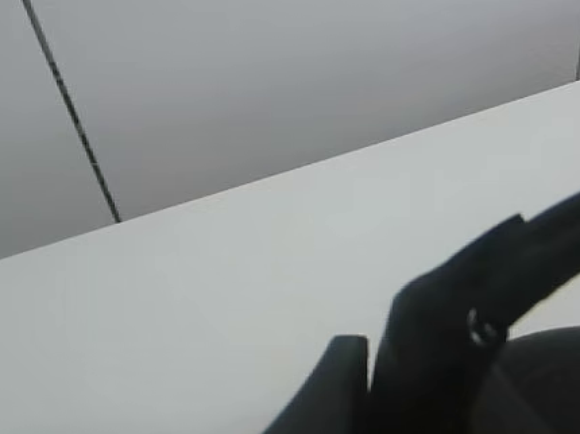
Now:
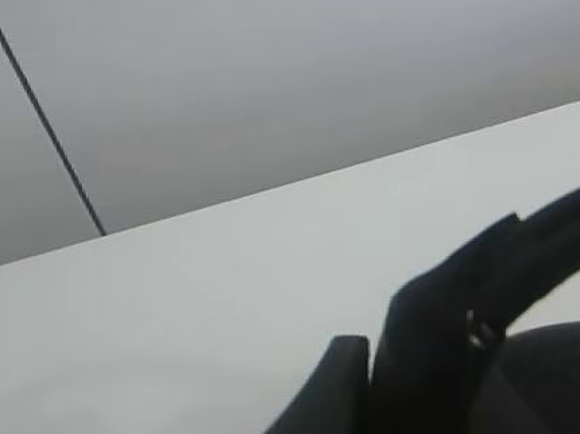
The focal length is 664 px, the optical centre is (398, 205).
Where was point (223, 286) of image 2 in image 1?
[254, 248]
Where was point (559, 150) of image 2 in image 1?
[555, 122]
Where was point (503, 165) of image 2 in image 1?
[505, 136]
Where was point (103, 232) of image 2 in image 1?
[116, 217]
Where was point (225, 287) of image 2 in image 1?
[257, 249]
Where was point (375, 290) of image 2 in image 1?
[401, 244]
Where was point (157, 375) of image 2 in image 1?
[202, 325]
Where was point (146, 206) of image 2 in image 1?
[159, 191]
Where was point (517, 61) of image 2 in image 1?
[505, 50]
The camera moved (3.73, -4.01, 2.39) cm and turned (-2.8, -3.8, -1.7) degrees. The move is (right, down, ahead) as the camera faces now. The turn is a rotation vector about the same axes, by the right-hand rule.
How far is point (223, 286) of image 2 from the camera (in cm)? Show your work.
Match in image 1: (254, 248)
Lens distortion: small
Corrected for the turn = (254, 248) rotated by (2.8, 3.8, 1.7) degrees = (299, 212)
Parallax in x = 299 - 223 = 76 px
Pixels from centre = 299 - 398 = -99 px
Depth = (focal length × move right - pixels from centre × move ahead) / parallax = (664 × 3.73 - (-99) × 2.39) / 76 = (2476.72 - (-236.61)) / 76 = 2713.33 / 76 = 35.7 cm
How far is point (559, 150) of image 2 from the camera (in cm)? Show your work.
Match in image 1: (555, 122)
Lens distortion: small
Corrected for the turn = (555, 122) rotated by (2.8, 3.8, 1.7) degrees = (607, 92)
Parallax in y = 92 - 150 = -58 px
Pixels from centre = 92 - 205 = -113 px
Depth = (focal length × move down - pixels from centre × move ahead) / parallax = (664 × (-4.01) - (-113) × 2.39) / (-58) = (-2662.64 - (-270.07)) / (-58) = -2392.57 / (-58) = 41.3 cm
